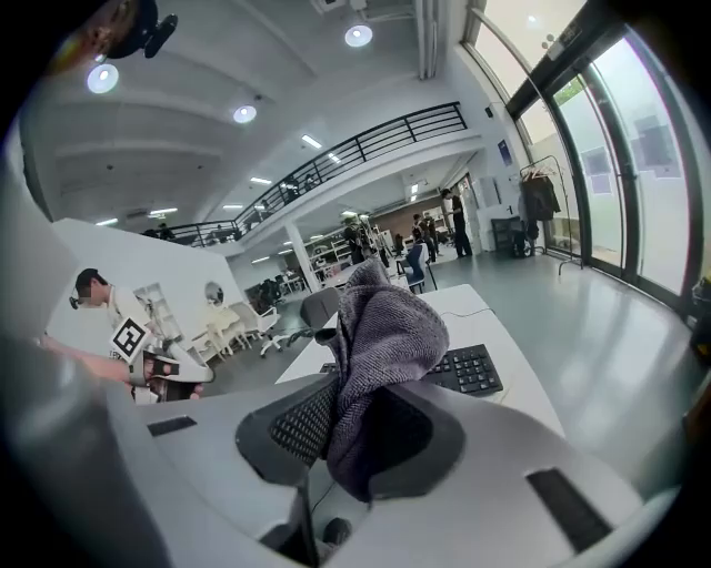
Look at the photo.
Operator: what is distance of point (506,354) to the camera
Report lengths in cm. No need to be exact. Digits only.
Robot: 29
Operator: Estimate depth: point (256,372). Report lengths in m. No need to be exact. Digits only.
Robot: 1.96
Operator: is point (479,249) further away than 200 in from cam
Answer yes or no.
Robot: No
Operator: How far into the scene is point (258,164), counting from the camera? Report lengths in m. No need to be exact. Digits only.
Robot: 4.22
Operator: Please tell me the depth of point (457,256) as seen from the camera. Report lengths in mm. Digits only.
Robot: 3951
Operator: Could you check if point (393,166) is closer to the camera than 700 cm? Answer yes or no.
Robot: Yes
